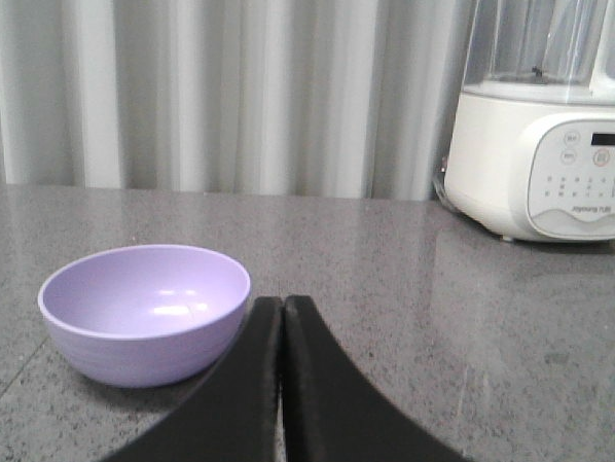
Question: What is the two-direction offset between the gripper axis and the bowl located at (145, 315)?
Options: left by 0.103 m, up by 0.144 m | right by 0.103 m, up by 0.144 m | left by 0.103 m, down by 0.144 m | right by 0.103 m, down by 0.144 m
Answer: left by 0.103 m, down by 0.144 m

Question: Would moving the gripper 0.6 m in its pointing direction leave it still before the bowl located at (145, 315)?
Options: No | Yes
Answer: No

